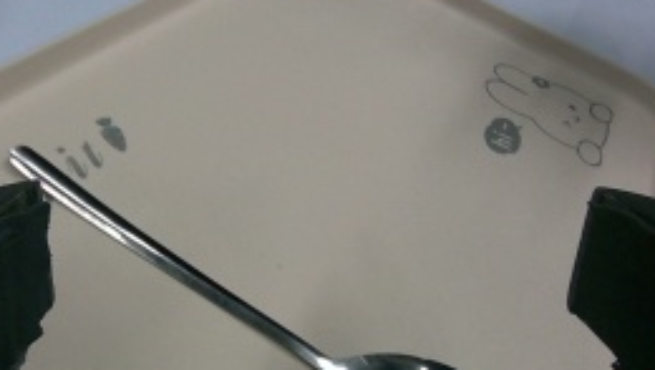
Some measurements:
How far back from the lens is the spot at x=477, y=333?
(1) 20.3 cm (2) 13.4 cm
(1)
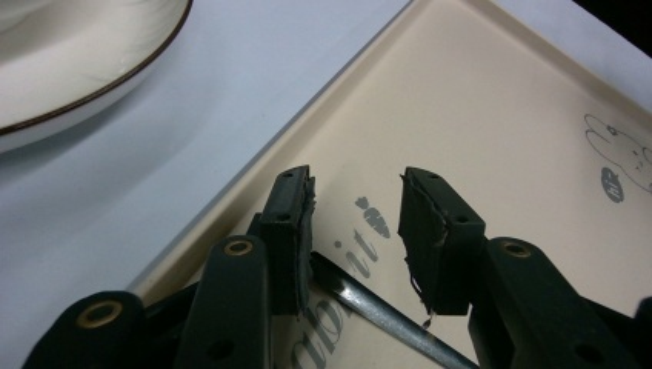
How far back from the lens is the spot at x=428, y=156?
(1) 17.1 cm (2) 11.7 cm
(1)
